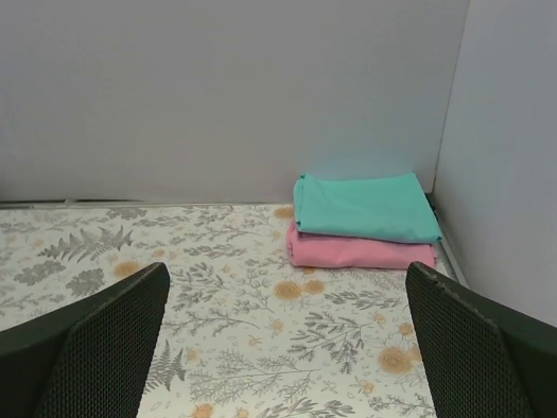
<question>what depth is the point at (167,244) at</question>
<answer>about 71.6 centimetres</answer>
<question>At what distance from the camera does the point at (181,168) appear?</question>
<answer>about 81.8 centimetres</answer>
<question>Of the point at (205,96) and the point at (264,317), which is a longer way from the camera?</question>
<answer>the point at (205,96)</answer>
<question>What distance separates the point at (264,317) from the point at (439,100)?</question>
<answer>about 47.5 centimetres</answer>
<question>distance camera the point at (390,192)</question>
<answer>about 74.3 centimetres</answer>
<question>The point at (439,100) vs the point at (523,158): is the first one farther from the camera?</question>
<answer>yes</answer>
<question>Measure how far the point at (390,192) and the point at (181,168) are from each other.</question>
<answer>about 40.0 centimetres</answer>
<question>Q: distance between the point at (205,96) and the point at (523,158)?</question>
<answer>about 50.8 centimetres</answer>
